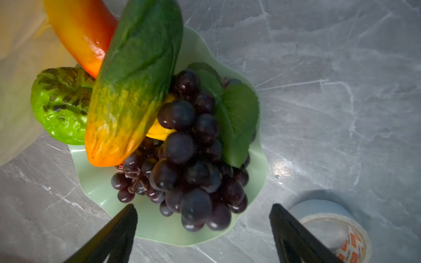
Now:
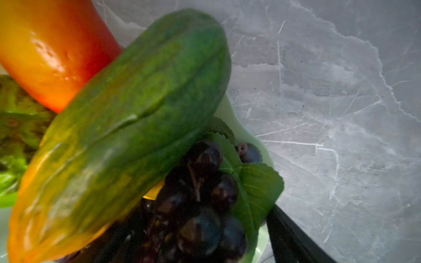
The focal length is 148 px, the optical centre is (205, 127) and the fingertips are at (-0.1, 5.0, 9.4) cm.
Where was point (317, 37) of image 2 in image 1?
out of view
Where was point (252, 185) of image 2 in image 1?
[229, 100]
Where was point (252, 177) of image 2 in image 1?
[229, 95]
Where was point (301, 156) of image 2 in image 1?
[306, 96]
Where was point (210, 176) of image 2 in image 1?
[191, 93]
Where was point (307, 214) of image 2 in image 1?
[327, 155]
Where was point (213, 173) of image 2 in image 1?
[192, 89]
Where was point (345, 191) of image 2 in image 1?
[368, 124]
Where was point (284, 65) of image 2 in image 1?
[268, 12]
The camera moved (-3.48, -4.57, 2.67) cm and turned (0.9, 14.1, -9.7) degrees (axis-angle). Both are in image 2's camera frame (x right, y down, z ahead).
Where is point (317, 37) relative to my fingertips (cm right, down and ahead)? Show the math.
Match in image 1: out of view, so can't triangulate
Depth ≈ 14.8 cm
Right of the camera ≈ 11.2 cm
Down from the camera ≈ -8.5 cm
Offset = (right, down, depth) - fingertips = (11.2, -8.5, 14.8) - (-0.1, 5.0, 9.4) = (11.3, -13.5, 5.4) cm
Would the fingertips close on that exact spot? no
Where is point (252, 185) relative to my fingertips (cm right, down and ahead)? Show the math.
Match in image 1: (229, 100)
Lens distortion: small
With the camera's turn undone = (229, 100) rotated by (-0.9, -14.1, 9.7) degrees = (196, 104)
Shift in y = 104 - 185 = -81 px
Pixels from centre = 104 - 127 = -23 px
Depth = (focal length * move down - pixels from centre * move ahead) / shift = (148 * (-4.57) - (-23) * 2.67) / (-81) = (-676.36 - (-61.41)) / (-81) = -614.95 / (-81) = 7.6 cm
Right of the camera ≈ 2.4 cm
Down from the camera ≈ 2.8 cm
Offset = (right, down, depth) - fingertips = (2.4, 2.8, 7.6) - (-0.1, 5.0, 9.4) = (2.5, -2.2, -1.8) cm
Would the fingertips close on that exact spot? no
